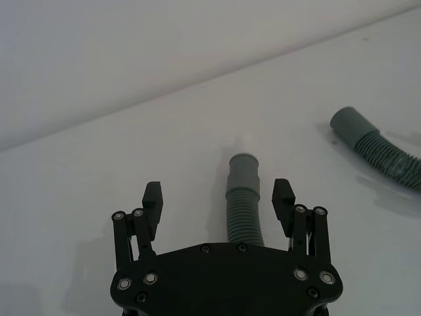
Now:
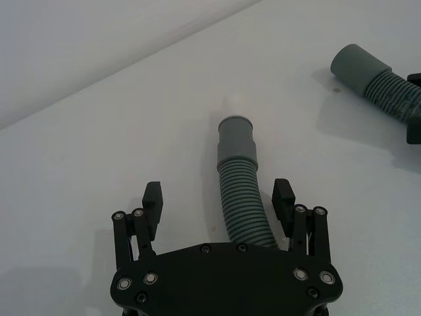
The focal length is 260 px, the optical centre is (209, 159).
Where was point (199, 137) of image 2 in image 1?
[213, 168]
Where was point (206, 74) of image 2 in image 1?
[224, 116]
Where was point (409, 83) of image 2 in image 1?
[391, 144]
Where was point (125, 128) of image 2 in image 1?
[151, 153]
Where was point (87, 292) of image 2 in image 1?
[105, 285]
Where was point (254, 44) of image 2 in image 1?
[268, 95]
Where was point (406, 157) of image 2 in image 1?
[385, 205]
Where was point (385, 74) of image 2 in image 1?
[372, 134]
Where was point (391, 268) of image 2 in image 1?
[363, 296]
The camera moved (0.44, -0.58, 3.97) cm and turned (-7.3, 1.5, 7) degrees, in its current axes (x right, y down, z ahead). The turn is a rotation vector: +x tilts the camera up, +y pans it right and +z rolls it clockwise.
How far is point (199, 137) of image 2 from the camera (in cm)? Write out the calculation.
Match in image 1: (213, 168)
Lens distortion: small
With the camera's turn undone = (213, 168) rotated by (7.3, -1.5, -7) degrees = (205, 135)
Disparity in x = 205 - 199 = 6 px, too small to triangulate
Estimated depth: about 22.6 cm
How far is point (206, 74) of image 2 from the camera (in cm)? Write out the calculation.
Match in image 1: (224, 116)
Lens distortion: small
With the camera's turn undone = (224, 116) rotated by (7.3, -1.5, -7) degrees = (210, 80)
Disparity in y = 80 - 74 = 6 px, too small to triangulate
Estimated depth: about 27.5 cm
